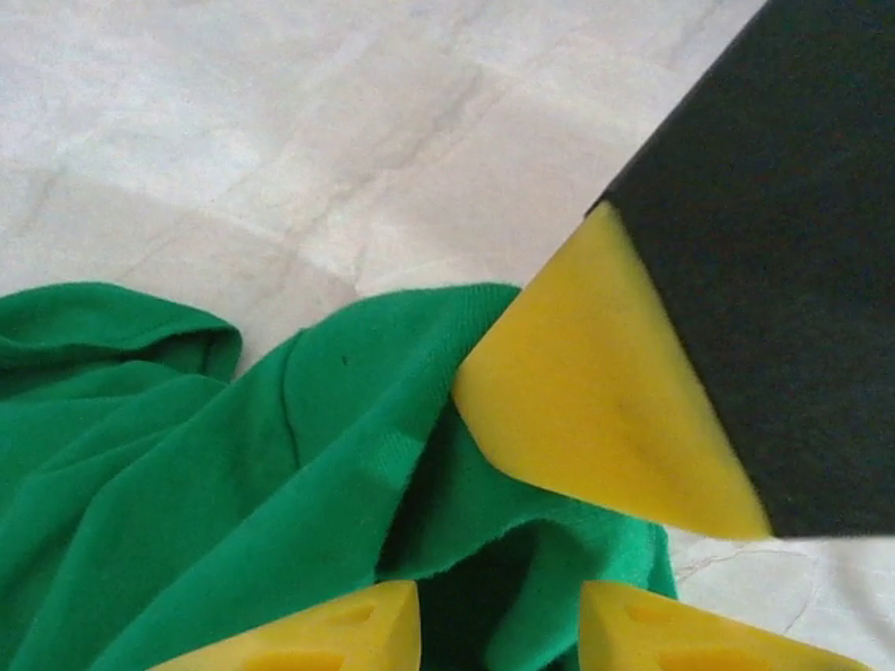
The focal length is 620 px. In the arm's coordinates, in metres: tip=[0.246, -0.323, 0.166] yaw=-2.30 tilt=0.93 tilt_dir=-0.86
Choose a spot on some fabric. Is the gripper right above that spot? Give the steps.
Fabric: at (186, 504)
Where the gripper would land: (426, 659)
Gap right in the image ≈ -0.068 m
Gap up in the image ≈ 0.032 m
Image right, in the arm's axes = (cos(yaw), sin(yaw)) = (cos(-2.30), sin(-2.30)) = (-0.666, -0.746)
Image up, in the arm's axes = (-sin(yaw), cos(yaw)) = (0.746, -0.666)
Move = gap right × image right + gap up × image up = -0.068 × (-0.666, -0.746) + 0.032 × (0.746, -0.666) = (0.069, 0.029) m
Goal = tip + move = (0.246, -0.323) + (0.069, 0.029) = (0.315, -0.294) m
Length of the move = √(0.069² + 0.029²) = 0.075 m
Lined up (within 0.02 m)? 0.075 ≥ 0.02, so no
